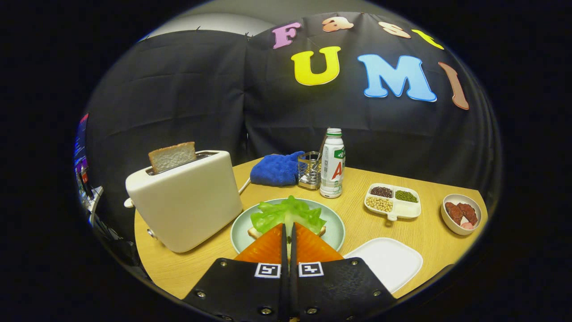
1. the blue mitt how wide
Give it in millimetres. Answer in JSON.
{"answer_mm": 159}
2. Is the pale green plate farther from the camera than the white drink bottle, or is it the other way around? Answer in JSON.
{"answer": "white drink bottle"}
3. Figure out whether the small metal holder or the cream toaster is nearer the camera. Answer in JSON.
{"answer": "cream toaster"}
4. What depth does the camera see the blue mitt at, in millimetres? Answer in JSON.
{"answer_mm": 467}
